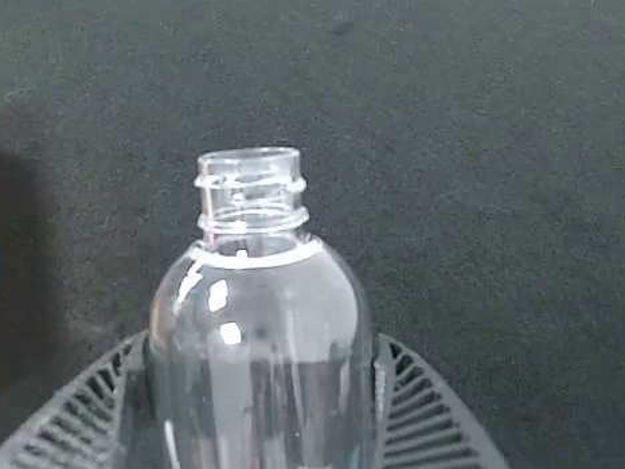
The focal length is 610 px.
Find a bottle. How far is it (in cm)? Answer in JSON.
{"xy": [262, 331], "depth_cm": 10.5}
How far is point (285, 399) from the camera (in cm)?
10.6
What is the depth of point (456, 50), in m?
0.32
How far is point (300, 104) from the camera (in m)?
0.31
